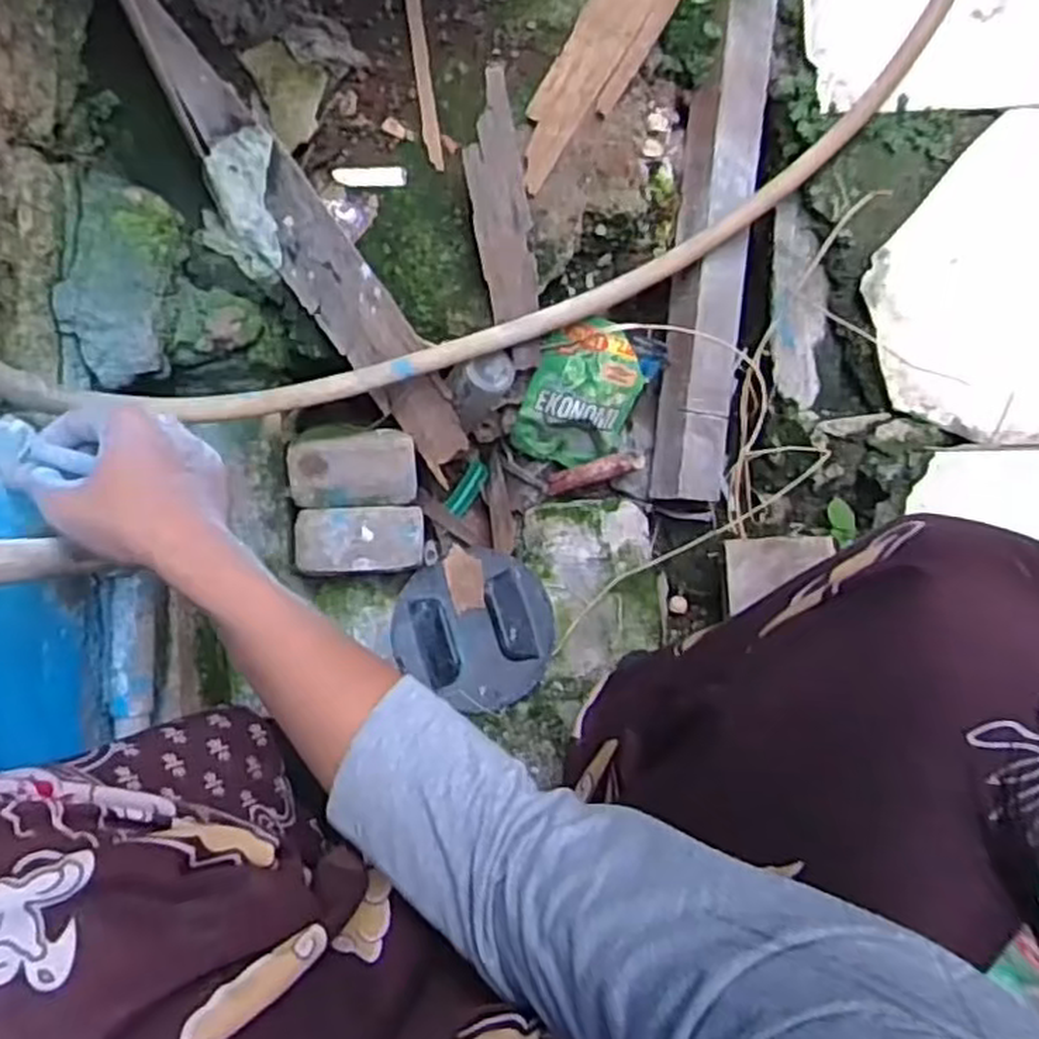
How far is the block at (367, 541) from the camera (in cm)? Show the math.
Opposite edges: (293, 543), (425, 538)
Actual span ≈ 11.4 cm
Span in pixels = √((425 - 293)² + (543 - 538)²) = 132 px
Focal length ≈ 840 px
Distance = focal length × actual span / span in pixels = 840 × 11.4 / 132 = 72.5 cm
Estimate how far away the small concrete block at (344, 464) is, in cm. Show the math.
Opposite edges: (287, 471), (416, 466)
Actual span ≈ 11.3 cm
Span in pixels = √((416 - 287)² + (471 - 466)²) = 129 px
Distance = focal length × actual span / span in pixels = 840 × 11.3 / 129 = 73.6 cm
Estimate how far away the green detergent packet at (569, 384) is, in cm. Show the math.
Opposite edges: (610, 322), (553, 463)
Actual span ≈ 14.3 cm
Span in pixels = √((610 - 553)² + (463 - 322)²) = 152 px
Distance = focal length × actual span / span in pixels = 840 × 14.3 / 152 = 79.0 cm
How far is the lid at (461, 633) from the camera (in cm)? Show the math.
Opposite edges: (389, 631), (555, 631)
Actual span ≈ 14.7 cm
Span in pixels = 555 - 389 = 166 px
Distance = focal length × actual span / span in pixels = 840 × 14.7 / 166 = 74.4 cm
